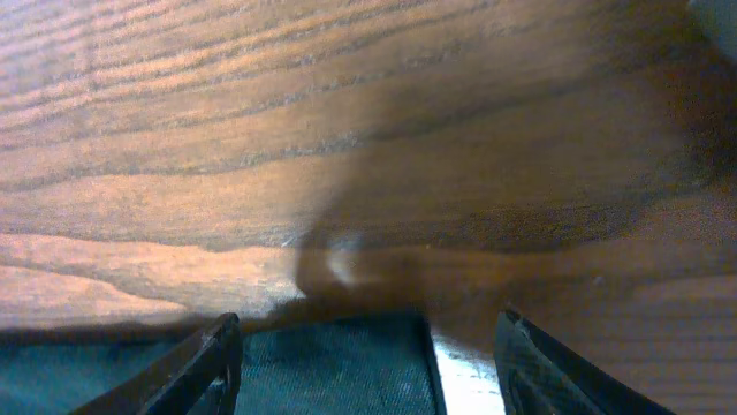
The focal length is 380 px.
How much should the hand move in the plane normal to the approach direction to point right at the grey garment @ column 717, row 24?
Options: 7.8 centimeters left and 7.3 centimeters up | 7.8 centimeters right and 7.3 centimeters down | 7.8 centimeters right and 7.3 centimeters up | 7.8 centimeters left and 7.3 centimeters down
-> 7.8 centimeters right and 7.3 centimeters up
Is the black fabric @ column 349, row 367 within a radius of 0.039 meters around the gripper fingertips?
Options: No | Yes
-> Yes
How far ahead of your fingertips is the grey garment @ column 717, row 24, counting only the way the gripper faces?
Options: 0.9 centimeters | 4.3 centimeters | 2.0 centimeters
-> 2.0 centimeters
